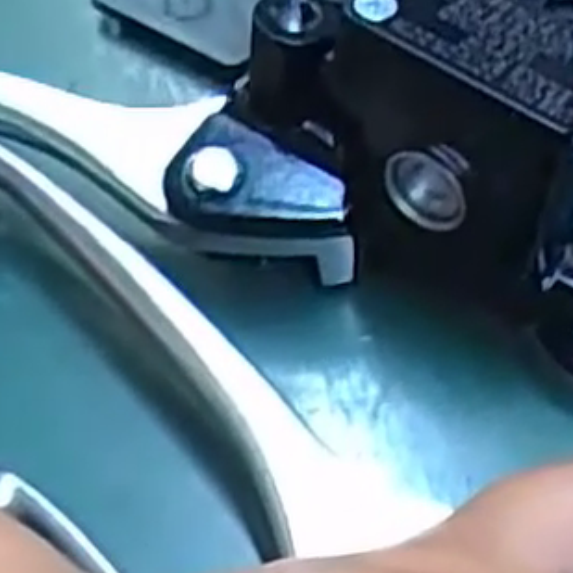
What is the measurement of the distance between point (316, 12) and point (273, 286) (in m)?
0.063

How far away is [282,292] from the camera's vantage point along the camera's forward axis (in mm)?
279

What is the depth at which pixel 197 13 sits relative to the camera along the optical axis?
31.5 centimetres

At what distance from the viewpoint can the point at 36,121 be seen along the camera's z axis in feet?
0.912

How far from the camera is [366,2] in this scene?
22.1 centimetres

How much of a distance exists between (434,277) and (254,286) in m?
0.040

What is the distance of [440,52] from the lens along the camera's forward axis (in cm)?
21.7

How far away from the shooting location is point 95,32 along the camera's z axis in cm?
32.7

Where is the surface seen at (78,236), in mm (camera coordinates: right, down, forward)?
(-42, -10, 263)

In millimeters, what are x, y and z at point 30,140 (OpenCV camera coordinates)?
(-55, -32, 280)

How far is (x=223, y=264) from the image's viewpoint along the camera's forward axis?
0.898ft

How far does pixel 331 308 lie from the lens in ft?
0.921

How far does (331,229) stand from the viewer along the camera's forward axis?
0.831ft

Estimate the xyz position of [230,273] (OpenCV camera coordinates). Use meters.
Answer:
(-0.012, -0.003, 0.276)
